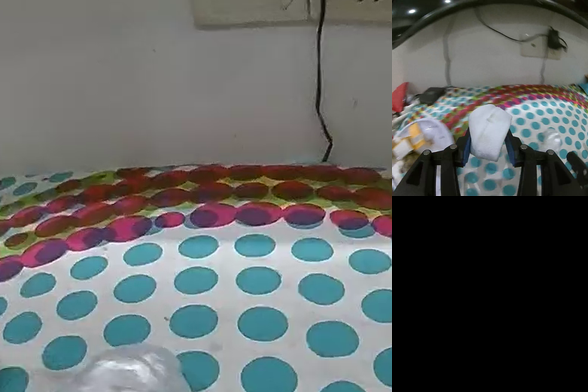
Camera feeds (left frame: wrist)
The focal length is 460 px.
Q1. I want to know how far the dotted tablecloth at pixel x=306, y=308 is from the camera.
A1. About 219 millimeters.

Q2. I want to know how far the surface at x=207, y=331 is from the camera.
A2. About 216 millimeters.

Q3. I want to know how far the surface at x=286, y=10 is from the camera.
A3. About 324 millimeters.

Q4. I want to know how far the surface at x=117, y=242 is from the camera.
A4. About 304 millimeters.

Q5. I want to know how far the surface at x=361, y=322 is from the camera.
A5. About 205 millimeters.

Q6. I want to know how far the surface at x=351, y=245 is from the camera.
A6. About 263 millimeters.

